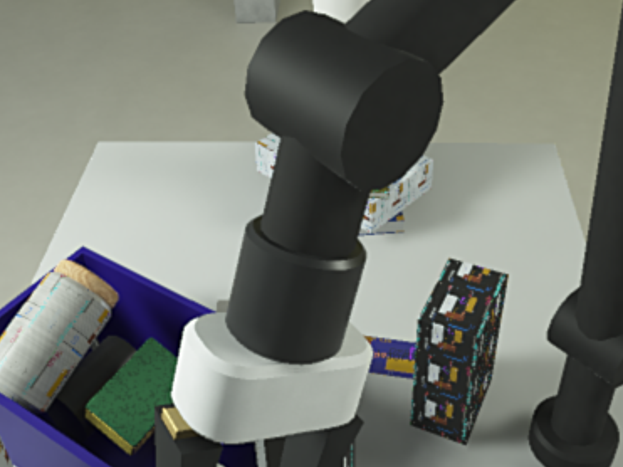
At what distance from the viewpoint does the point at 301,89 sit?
1.137ft

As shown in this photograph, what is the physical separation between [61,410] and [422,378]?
367mm

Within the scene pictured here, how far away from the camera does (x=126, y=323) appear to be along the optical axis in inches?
36.65

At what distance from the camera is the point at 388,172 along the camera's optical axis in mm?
365

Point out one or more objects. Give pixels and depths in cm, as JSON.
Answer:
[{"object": "sponge", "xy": [135, 397], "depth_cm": 78.2}]

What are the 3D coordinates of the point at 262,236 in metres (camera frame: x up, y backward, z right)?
(-0.001, -0.383, -0.023)

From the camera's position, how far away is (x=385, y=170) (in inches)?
14.27

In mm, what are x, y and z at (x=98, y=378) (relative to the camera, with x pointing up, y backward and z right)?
(-150, -829, -221)

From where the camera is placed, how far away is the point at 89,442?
84.3cm

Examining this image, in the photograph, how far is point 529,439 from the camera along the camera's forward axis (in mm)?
826

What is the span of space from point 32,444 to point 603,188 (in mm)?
546

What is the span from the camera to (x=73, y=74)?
273.7 centimetres

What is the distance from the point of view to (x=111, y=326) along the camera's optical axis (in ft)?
3.148
